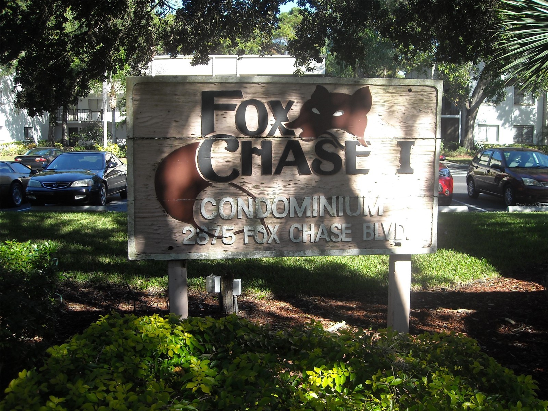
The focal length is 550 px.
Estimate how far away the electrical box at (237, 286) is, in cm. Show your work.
Edge pixels: (236, 278), (236, 295)
Real span ≈ 15.3 cm
Apparent span = 295 − 278 = 17 px
Depth = focal length × real span ÷ apparent span = 550 × 15.3 ÷ 17 = 495.0 cm
